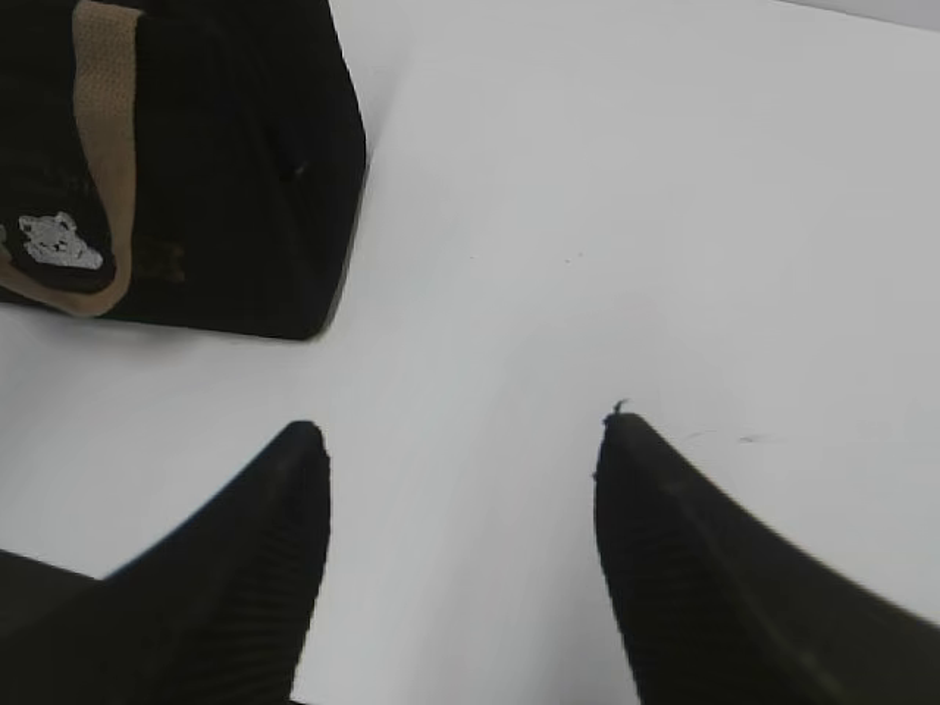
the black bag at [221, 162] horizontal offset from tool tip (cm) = left: 11.1
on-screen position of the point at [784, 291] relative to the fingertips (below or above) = above
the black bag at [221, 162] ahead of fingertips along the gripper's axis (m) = 0.247
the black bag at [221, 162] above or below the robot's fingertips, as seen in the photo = above
